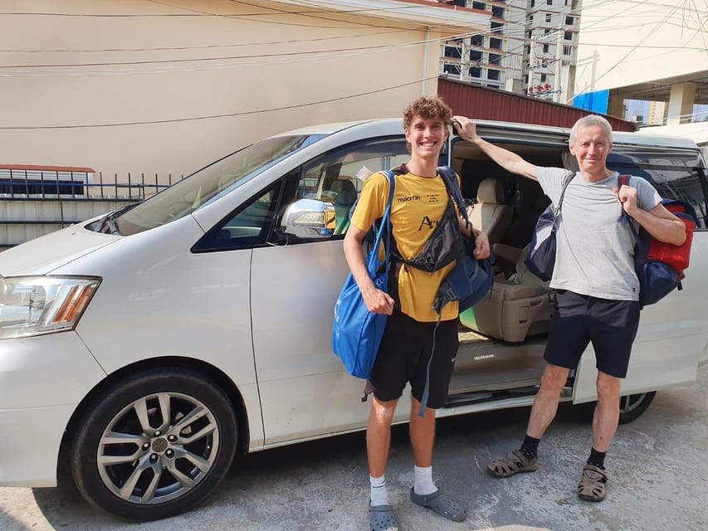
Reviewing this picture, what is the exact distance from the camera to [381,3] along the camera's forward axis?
9948mm

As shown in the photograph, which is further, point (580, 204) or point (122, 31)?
point (122, 31)

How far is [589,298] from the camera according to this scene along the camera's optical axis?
111 inches

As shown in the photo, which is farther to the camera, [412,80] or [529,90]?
[529,90]

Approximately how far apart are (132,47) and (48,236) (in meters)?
7.25

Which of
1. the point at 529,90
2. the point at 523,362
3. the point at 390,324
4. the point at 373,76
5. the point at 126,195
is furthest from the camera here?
the point at 529,90

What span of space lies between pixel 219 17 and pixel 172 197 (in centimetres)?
759

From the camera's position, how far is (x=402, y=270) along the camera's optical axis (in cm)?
238

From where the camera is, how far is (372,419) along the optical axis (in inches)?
99.1

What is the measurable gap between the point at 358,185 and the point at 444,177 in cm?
54

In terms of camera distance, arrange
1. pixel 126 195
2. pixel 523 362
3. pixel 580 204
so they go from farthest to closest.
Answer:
pixel 126 195 > pixel 523 362 > pixel 580 204

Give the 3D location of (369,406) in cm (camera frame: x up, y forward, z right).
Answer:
(-72, 284, 8)

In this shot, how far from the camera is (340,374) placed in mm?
2738

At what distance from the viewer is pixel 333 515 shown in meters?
2.65

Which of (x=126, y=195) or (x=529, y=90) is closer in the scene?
(x=126, y=195)

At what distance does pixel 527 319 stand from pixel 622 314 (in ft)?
3.64

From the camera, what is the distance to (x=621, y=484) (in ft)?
10.1

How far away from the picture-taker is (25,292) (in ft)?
7.38

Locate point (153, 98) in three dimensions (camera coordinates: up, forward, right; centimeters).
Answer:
(278, 920, -334)

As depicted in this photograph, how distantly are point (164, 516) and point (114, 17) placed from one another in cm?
865

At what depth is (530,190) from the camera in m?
4.44

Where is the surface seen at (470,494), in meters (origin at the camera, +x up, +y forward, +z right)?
(-1.19, 2.89, 0.61)

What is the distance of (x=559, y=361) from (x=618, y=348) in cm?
31
